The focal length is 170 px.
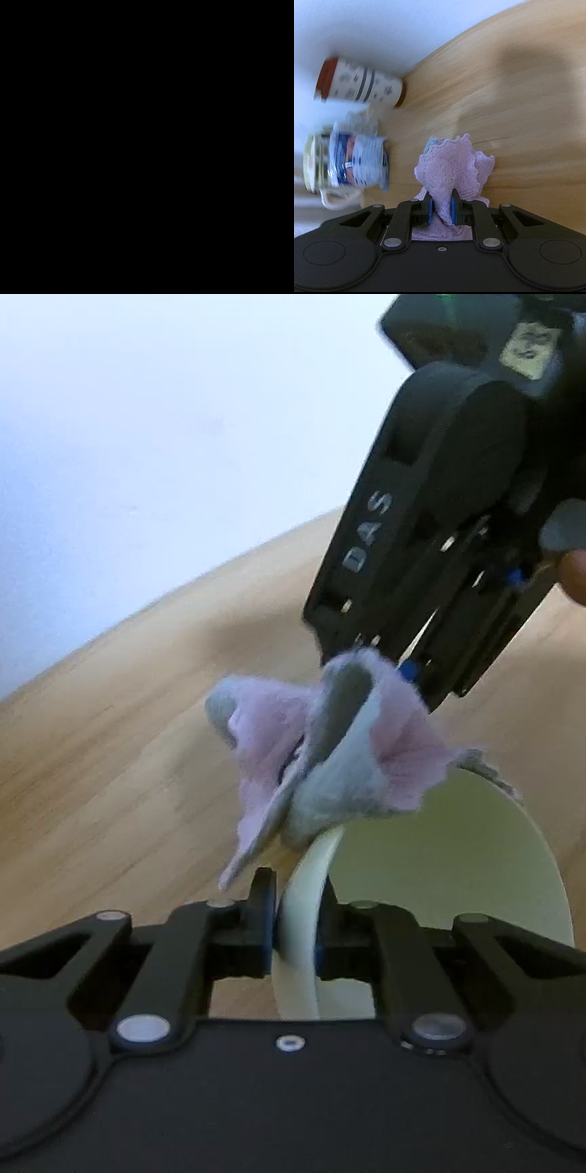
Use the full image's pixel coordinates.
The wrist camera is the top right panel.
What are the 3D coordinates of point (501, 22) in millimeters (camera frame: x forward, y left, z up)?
(184, -88, 182)

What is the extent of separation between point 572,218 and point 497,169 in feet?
0.34

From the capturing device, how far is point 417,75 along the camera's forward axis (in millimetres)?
325

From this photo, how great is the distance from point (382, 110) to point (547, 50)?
0.40 meters

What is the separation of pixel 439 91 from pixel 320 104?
424 mm

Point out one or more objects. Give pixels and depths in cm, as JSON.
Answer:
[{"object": "blue-and-white printed packet", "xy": [356, 161], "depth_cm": 34.6}]

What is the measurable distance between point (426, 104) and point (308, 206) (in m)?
0.96

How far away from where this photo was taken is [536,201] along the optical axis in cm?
14.7

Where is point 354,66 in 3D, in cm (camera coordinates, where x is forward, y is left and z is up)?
(25.8, 15.8, 14.9)

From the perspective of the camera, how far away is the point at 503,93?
0.19 meters

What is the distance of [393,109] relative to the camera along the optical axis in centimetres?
38.4

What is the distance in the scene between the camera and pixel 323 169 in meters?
0.35

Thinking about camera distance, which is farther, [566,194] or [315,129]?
[315,129]

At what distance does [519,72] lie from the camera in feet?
0.56

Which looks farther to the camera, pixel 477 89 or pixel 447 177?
pixel 477 89

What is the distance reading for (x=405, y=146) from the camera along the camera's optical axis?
33.1cm

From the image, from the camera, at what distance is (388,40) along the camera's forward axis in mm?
247
